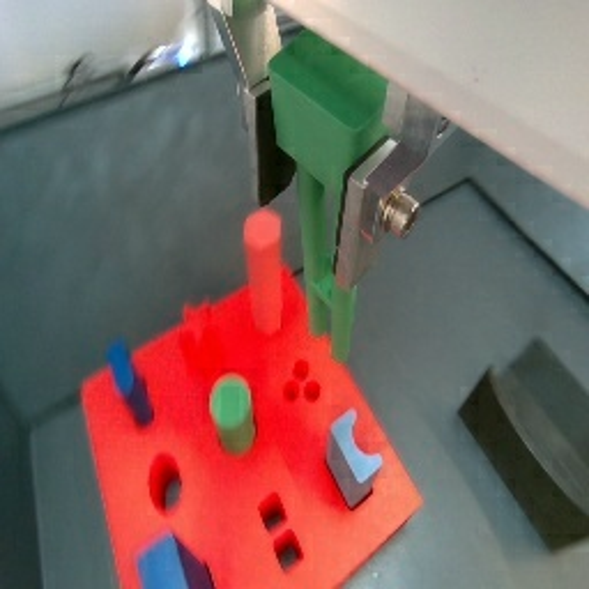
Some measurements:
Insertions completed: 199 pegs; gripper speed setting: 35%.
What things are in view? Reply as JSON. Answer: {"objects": ["metal gripper jaws", "green two-pronged piece", "red board with holes", "red cylinder", "green peg", "blue pegs", "grey-blue piece with a curved notch", "dark block with a curved face"]}
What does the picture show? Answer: A gripper holds a green two-pronged piece above a red board with holes and several coloured pegs, with a dark curved block lying nearby on a grey surface.
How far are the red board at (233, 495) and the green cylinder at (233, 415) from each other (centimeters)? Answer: 5.9cm
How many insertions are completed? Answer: 199 pegs
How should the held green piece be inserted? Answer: Line up its prongs with matching holes, then lower gently.
